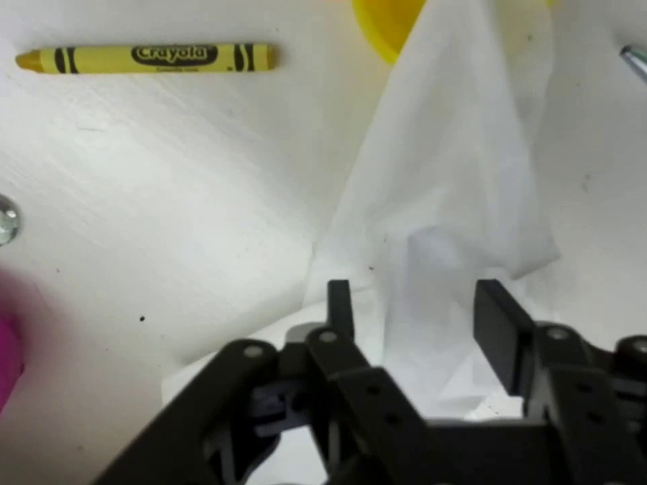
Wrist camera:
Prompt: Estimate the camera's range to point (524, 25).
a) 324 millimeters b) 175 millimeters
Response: b

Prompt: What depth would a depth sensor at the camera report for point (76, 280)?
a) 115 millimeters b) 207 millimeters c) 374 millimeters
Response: b

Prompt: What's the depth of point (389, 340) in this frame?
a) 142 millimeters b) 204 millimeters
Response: b

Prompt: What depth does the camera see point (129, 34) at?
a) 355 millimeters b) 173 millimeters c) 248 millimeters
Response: b

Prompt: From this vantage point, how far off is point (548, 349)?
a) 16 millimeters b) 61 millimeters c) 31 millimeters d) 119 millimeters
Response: d

